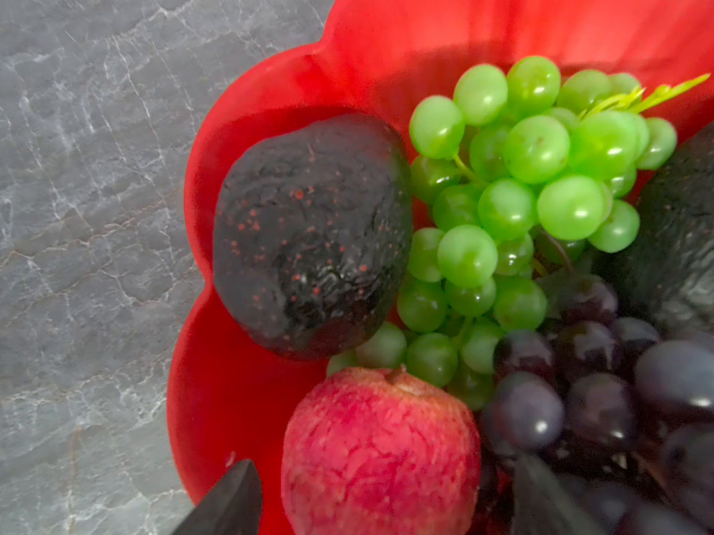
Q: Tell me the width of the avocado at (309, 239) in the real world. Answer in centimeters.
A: 5.3 cm
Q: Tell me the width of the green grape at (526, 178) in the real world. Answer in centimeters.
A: 1.8 cm
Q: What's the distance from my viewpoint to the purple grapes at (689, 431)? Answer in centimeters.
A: 8.2 cm
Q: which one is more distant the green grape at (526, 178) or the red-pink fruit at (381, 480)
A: the green grape
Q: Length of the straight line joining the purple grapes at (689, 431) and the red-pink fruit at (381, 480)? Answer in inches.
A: 2.6 in
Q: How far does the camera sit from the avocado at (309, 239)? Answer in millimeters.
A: 93 mm
